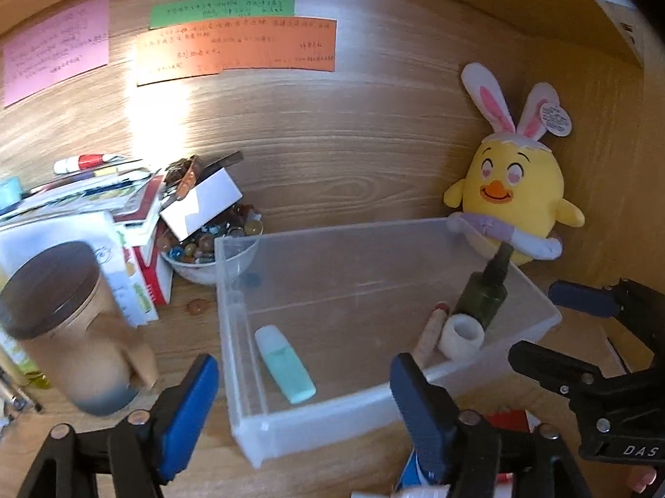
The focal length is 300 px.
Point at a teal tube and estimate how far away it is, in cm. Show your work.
Location: (285, 363)
Edge pixels: (269, 373), (297, 355)
Span in pixels = √((297 - 269)² + (373 - 355)²) = 33 px
Physical span ≈ 2.6 cm
Distance from the camera = focal length × physical span / span in pixels = 300 × 2.6 / 33 = 23.6 cm
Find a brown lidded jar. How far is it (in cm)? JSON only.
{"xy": [68, 327], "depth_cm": 12.9}
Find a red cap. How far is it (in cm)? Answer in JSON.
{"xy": [430, 330], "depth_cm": 24.6}
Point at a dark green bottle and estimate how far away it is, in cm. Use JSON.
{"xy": [485, 291], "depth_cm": 22.8}
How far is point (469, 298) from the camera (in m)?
0.242
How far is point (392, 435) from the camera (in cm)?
18.9
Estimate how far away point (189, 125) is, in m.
0.261
